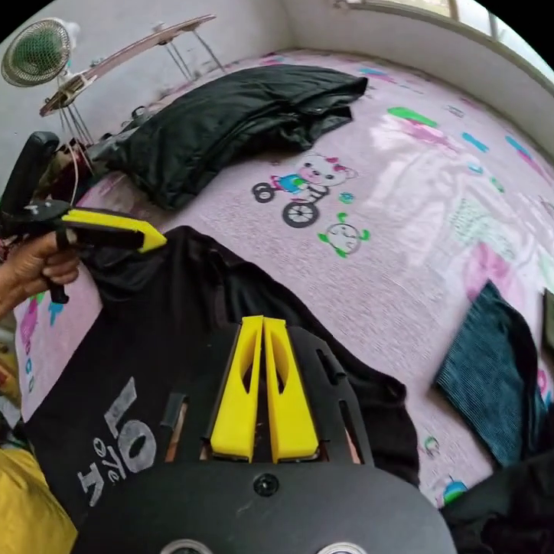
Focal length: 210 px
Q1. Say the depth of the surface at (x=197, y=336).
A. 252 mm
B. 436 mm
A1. A

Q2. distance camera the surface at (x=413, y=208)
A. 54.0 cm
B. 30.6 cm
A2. B

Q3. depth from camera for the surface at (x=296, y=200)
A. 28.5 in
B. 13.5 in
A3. B

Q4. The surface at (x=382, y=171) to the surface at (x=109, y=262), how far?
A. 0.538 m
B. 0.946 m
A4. A

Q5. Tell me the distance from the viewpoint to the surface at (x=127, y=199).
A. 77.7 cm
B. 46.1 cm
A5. B

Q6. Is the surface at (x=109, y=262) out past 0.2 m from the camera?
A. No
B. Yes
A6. B

